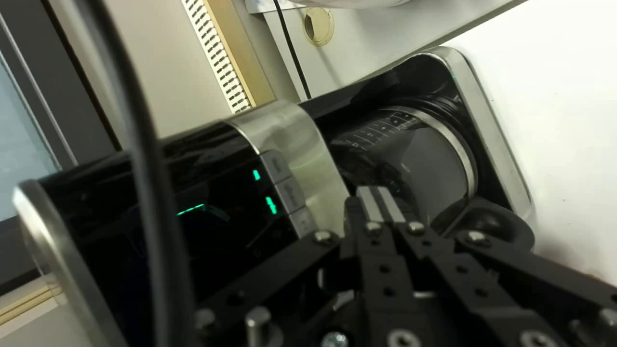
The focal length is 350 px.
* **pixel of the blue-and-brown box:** not in view
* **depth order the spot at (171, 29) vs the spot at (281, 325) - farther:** the spot at (171, 29)
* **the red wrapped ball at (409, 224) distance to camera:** red wrapped ball not visible
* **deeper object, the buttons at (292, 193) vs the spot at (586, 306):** the buttons at (292, 193)
